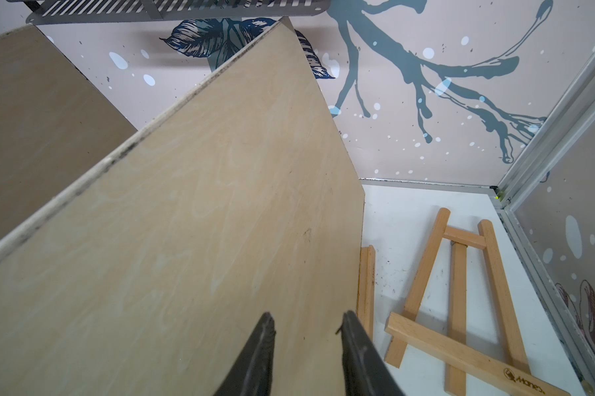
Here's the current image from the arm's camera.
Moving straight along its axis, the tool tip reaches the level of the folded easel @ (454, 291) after 18.8 cm.
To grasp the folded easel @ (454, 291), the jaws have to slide right.
